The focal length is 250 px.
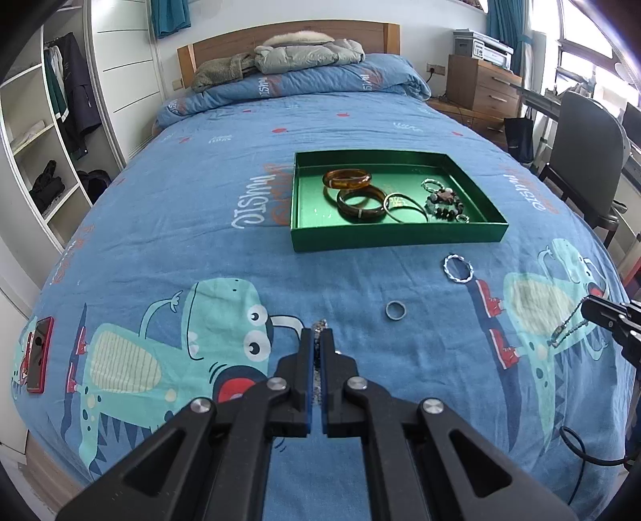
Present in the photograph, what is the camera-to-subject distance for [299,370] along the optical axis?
0.09 m

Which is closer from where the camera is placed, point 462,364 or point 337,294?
point 462,364

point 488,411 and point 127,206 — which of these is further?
point 127,206

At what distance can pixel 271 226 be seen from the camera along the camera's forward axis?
1.063ft

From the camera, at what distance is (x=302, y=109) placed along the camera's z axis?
78.7 cm

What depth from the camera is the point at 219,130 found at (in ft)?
2.29

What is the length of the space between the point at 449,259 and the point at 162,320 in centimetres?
35.4

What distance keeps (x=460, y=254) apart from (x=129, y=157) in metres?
1.65

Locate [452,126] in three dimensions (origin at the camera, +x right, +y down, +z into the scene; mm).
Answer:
(500, -529, 693)

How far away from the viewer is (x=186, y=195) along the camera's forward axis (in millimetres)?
411

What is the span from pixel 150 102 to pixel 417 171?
184.1cm

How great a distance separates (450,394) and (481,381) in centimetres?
3.8

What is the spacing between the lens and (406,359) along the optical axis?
0.21 m

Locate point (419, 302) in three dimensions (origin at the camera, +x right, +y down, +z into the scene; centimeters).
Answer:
(10.6, 3.4, 23.9)

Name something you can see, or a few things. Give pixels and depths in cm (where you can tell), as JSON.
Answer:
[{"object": "small twisted ring", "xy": [431, 185]}, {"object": "dark bangles", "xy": [359, 204]}, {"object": "red phone", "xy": [39, 355]}, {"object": "plain ring", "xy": [396, 309]}, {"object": "beaded bracelet", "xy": [445, 204]}, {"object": "green tray", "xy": [305, 192], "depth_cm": 37.2}]

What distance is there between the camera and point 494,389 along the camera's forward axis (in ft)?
0.57

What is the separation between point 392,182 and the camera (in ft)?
1.26
